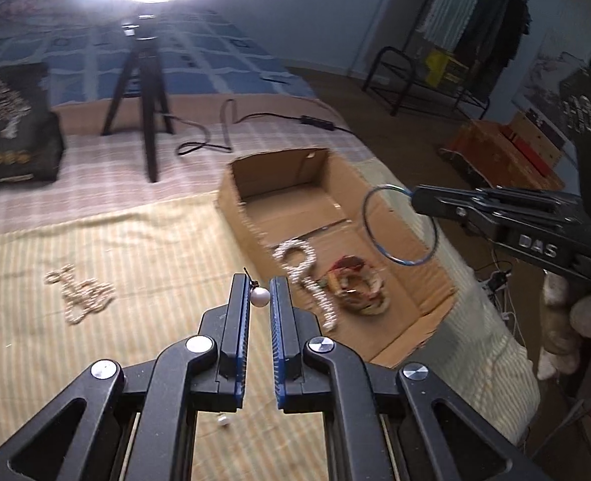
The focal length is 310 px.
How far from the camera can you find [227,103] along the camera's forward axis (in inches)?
20.64

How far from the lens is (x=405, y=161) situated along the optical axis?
1425 millimetres

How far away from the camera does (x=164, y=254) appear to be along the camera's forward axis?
0.951ft

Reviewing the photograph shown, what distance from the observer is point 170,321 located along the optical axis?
252mm

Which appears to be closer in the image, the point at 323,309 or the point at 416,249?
the point at 323,309

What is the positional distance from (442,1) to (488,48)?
54.4 cm

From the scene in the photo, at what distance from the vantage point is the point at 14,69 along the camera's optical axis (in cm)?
17.8

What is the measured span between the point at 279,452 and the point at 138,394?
8.09 inches

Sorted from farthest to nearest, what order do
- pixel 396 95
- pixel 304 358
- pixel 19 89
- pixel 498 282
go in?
pixel 396 95 → pixel 498 282 → pixel 19 89 → pixel 304 358

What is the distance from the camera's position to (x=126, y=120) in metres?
0.399

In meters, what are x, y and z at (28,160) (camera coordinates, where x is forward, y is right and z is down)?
(0.240, -0.299, -0.082)

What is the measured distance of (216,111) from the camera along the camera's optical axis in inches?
19.45

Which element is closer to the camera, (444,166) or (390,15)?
(444,166)

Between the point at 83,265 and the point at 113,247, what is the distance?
3.7 cm

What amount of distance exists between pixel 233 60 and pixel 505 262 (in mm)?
1339

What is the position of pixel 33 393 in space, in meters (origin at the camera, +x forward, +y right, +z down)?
(0.157, -0.202, 0.135)

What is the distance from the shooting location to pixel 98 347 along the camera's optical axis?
0.687ft
